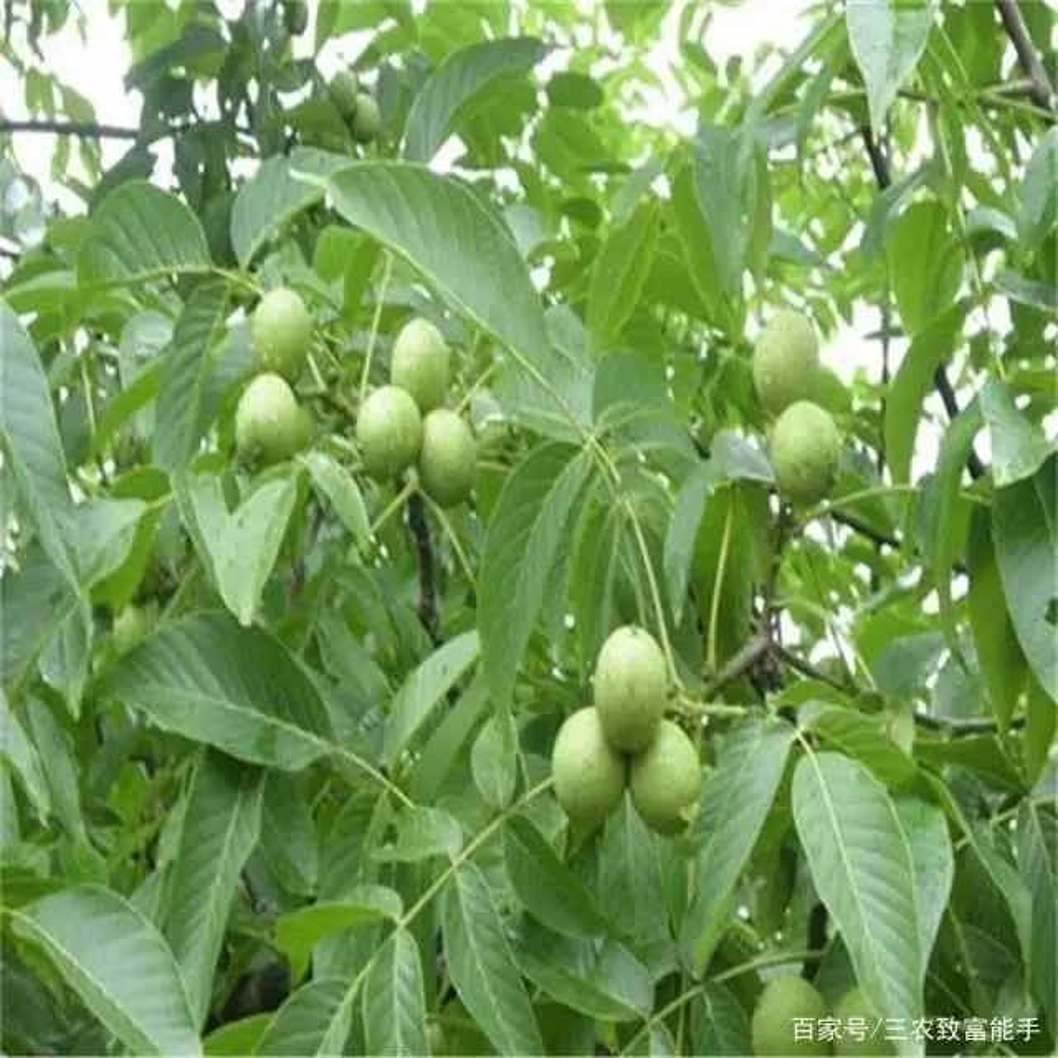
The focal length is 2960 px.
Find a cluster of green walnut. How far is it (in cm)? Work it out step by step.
Pixel: (627, 743)
Opposite edges: (625, 627), (652, 829)
Span in the image = √((652 - 625)² + (829 - 627)²) = 204 px
Physical span ≈ 7.5 cm
Depth = focal length · physical span / span in the image = 2960 · 7.5 / 204 = 108.8 cm
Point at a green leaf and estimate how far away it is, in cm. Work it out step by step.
Pixel: (210, 867)
Opposite edges: (197, 1022), (230, 761)
Span in the image = √((230 - 197)² + (1022 - 761)²) = 263 px
Physical span ≈ 10.2 cm
Depth = focal length · physical span / span in the image = 2960 · 10.2 / 263 = 114.8 cm
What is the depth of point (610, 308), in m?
1.234
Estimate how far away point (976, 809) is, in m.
1.172
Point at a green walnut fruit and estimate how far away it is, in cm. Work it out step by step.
Pixel: (630, 688)
Opposite edges: (630, 625), (630, 752)
Span in the image = 752 - 625 = 127 px
Physical span ≈ 4.7 cm
Depth = focal length · physical span / span in the image = 2960 · 4.7 / 127 = 109.5 cm
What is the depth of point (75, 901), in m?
1.027
